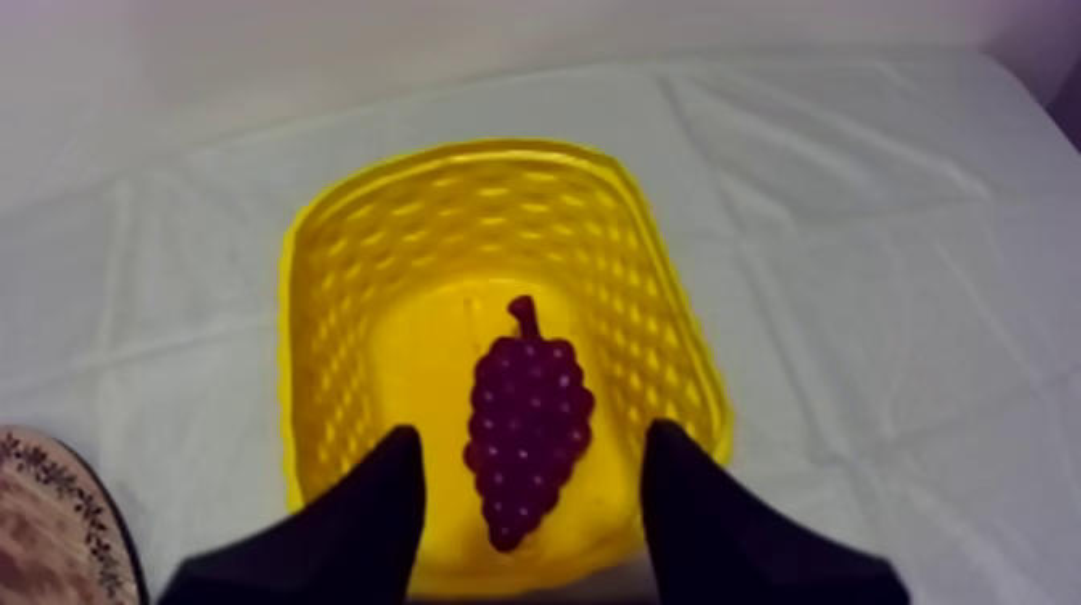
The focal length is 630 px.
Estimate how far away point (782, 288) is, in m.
0.40
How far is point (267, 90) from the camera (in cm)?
45.7
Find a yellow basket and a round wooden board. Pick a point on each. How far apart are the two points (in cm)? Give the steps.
Yellow basket: pixel (486, 221), depth ≈ 36.7 cm
Round wooden board: pixel (69, 563), depth ≈ 27.8 cm
Difference across the image ≈ 33.9 cm
Depth difference = 36.7 − 27.8 = 8.9 cm
Total distance = √(difference across the image² + depth difference²) = √(33.9² + 8.9²) = 35.0 cm
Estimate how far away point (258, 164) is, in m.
0.46
